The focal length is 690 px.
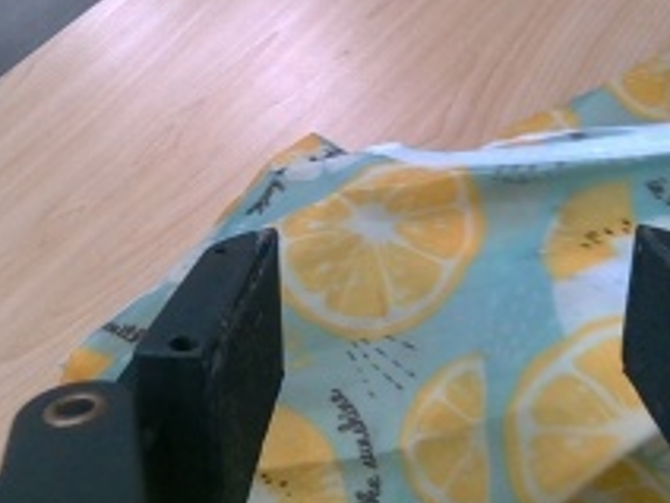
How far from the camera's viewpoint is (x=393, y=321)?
153 millimetres

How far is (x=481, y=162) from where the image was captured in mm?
155

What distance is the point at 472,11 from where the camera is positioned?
1.361 ft

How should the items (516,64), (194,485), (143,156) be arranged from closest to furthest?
(194,485)
(516,64)
(143,156)

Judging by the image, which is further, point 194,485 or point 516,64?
point 516,64

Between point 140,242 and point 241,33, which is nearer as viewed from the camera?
point 140,242

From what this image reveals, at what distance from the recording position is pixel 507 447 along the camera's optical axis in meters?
0.136

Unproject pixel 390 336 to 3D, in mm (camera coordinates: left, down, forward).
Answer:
(-13, 19, 152)

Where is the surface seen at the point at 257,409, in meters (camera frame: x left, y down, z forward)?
(0.010, 0.020, 0.090)

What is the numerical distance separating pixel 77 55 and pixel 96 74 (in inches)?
1.51

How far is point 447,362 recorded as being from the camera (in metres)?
0.145

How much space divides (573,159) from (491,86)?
0.235m

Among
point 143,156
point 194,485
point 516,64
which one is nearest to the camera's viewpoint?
point 194,485

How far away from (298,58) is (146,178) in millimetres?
122

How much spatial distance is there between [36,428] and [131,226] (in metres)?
0.336

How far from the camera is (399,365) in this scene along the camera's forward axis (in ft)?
0.488

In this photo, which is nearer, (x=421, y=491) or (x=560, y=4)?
(x=421, y=491)

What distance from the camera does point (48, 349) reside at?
0.351 meters

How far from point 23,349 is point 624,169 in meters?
0.311

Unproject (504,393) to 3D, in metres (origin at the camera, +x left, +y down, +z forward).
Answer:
(-0.035, 0.029, 0.138)

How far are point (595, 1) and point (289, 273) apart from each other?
0.316 m

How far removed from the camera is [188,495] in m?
0.075

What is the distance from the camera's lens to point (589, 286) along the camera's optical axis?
14.1cm
